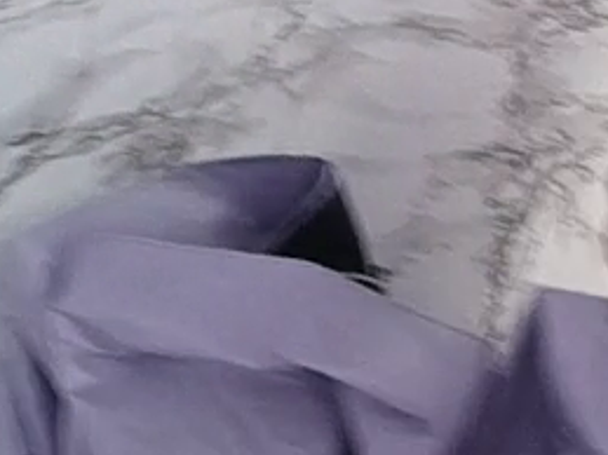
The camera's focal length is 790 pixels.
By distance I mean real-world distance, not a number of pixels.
spatial distance point (261, 76) to point (588, 226) = 17 cm.
spatial distance point (217, 78) to point (132, 146) = 6 cm.
spatial distance point (503, 12) to point (451, 151) = 15 cm.
foreground pick, point (503, 12) vs point (451, 151) = Point (451, 151).
nearer the camera, point (266, 430) or point (132, 146) = Point (266, 430).
lens-to-point (588, 226) distance = 36 cm.
point (217, 78) depth estimate = 36 cm.
point (261, 76) distance from lens = 37 cm.
